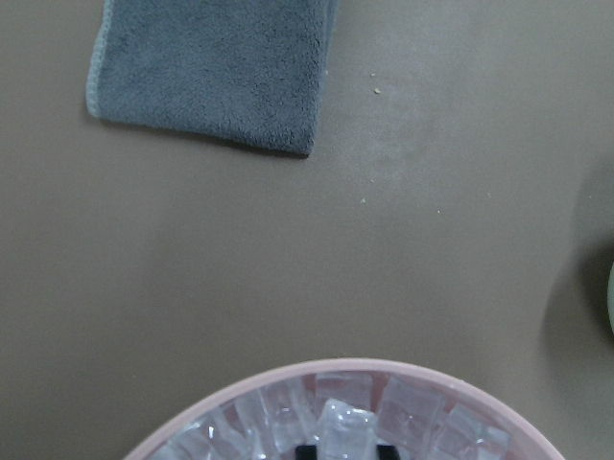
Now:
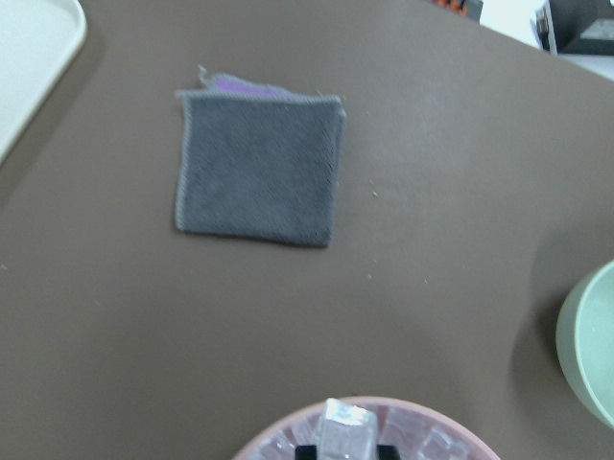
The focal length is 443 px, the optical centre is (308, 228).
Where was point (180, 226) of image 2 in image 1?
[93, 110]
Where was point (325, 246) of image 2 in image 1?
[305, 155]
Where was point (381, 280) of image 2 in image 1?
[378, 206]
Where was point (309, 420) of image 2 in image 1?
[265, 392]
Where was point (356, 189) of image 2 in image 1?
[351, 81]
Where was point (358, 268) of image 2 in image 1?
[348, 189]
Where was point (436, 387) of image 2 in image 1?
[446, 353]
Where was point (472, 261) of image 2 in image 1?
[500, 189]
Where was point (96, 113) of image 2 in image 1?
out of view
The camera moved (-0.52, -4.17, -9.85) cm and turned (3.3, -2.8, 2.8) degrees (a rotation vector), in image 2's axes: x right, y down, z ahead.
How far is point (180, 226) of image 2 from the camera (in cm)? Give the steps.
In image 1: (93, 110)
Lens distortion: small
With the camera's turn undone = (93, 110) rotated by (-3.3, 2.8, -2.8) degrees = (117, 149)
Parallax in y = 149 - 226 = -77 px
Pixels from centre = 149 - 228 = -79 px
Depth = (focal length * move down - pixels from centre * move ahead) / parallax = (443 * (-4.17) - (-79) * (-9.85)) / (-77) = (-1847.31 - 778.15) / (-77) = -2625.46 / (-77) = 34.1 cm
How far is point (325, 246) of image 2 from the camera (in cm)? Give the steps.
In image 1: (305, 155)
Lens distortion: small
With the camera's turn undone = (305, 155) rotated by (-3.3, 2.8, -2.8) degrees = (324, 181)
Parallax in y = 181 - 246 = -65 px
Pixels from centre = 181 - 228 = -47 px
Depth = (focal length * move down - pixels from centre * move ahead) / parallax = (443 * (-4.17) - (-47) * (-9.85)) / (-65) = (-1847.31 - 462.95) / (-65) = -2310.26 / (-65) = 35.5 cm
